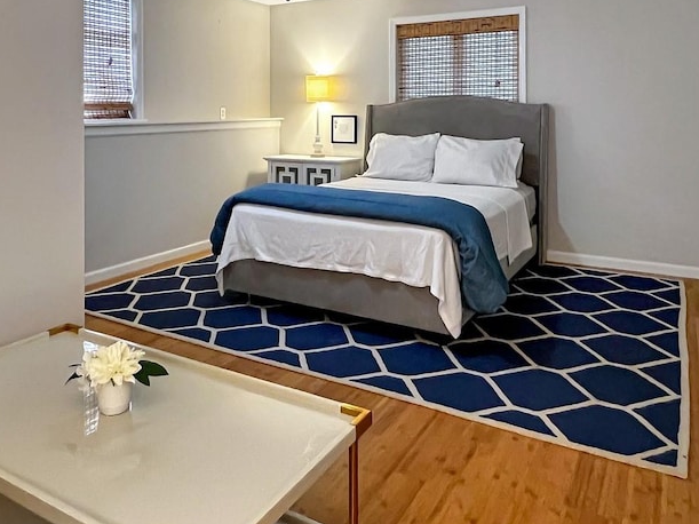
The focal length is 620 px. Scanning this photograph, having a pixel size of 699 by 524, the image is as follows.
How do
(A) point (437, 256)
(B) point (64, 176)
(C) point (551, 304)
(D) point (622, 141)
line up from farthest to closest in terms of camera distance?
(D) point (622, 141), (C) point (551, 304), (A) point (437, 256), (B) point (64, 176)

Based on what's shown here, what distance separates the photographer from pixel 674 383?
278 cm

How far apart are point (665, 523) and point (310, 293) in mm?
2178

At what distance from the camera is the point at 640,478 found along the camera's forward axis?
6.77ft

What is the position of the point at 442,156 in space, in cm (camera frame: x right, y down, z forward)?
(71, -81, 471)

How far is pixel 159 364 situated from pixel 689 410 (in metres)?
2.10

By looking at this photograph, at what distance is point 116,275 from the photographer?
4.55m

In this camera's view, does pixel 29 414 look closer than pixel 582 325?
Yes

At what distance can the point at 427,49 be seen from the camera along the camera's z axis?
5.24 m

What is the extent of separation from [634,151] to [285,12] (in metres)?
3.40

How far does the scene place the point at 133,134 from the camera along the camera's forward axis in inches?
179

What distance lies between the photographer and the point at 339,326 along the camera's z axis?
3.50 m

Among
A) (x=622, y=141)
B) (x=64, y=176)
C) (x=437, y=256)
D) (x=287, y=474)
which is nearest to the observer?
(x=287, y=474)

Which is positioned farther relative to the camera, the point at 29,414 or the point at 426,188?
the point at 426,188

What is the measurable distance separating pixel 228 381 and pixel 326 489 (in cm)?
54

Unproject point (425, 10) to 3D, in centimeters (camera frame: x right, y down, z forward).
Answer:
(63, -210, 517)

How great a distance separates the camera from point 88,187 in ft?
14.1

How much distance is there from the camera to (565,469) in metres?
2.12

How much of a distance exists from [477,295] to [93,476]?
7.08 feet

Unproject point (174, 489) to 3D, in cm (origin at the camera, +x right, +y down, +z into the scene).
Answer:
(-36, 47, 127)

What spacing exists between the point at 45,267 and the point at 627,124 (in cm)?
408

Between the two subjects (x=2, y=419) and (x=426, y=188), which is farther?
(x=426, y=188)

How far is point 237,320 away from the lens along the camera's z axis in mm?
3575
